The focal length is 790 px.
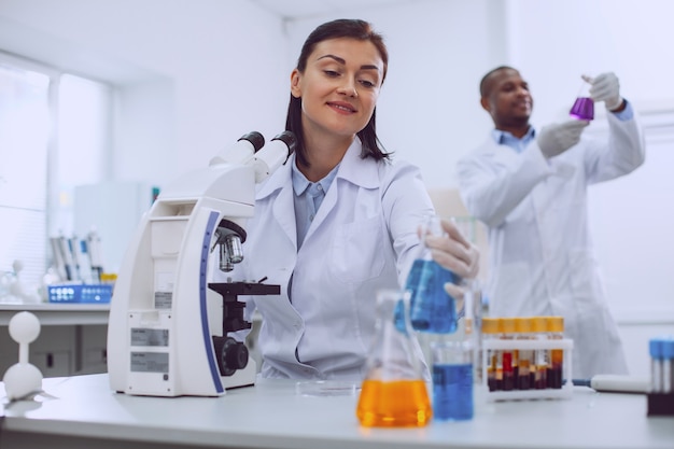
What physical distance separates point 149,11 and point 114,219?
112cm

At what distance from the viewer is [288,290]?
1791 millimetres

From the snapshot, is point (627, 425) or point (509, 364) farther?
point (509, 364)

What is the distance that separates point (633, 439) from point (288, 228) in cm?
111

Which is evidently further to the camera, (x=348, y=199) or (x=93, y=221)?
(x=93, y=221)

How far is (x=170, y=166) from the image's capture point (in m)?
4.32

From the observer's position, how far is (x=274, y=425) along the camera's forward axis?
3.18ft

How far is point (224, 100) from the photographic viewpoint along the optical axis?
4805 mm

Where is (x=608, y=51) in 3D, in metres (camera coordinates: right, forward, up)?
(1.54, 4.48, 0.98)

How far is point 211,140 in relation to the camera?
15.3 feet

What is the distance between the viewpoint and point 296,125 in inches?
82.2

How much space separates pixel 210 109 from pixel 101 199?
89 cm

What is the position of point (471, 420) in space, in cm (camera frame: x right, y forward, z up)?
(17, 100, -25)

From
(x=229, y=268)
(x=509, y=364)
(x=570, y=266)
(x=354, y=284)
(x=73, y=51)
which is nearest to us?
(x=509, y=364)

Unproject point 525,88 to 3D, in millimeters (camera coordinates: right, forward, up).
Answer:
(822, 3438, 590)

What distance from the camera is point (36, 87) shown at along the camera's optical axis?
3.99 meters

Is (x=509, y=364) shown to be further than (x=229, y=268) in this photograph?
No

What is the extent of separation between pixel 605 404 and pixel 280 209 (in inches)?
37.4

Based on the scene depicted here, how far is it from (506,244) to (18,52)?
249 cm

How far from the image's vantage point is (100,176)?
4.39 m

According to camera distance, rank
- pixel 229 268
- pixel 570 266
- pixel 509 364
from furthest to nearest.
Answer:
pixel 570 266 > pixel 229 268 > pixel 509 364

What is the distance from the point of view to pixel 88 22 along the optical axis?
3.80 m

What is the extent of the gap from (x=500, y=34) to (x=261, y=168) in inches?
145
